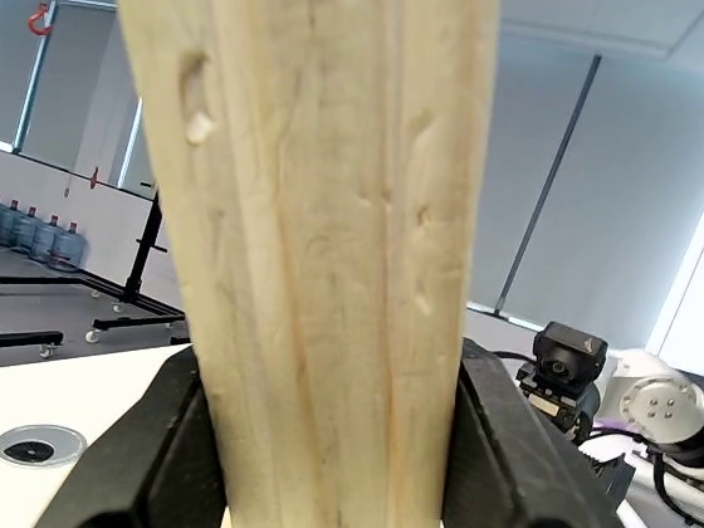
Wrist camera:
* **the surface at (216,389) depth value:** 6.2 centimetres
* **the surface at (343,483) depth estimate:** 6.5 centimetres
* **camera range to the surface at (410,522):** 6.9 centimetres
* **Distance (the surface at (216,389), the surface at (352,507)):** 3.4 centimetres
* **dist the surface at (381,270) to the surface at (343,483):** 4.0 centimetres
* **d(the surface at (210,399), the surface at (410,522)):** 4.4 centimetres
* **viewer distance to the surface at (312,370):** 6.0 centimetres
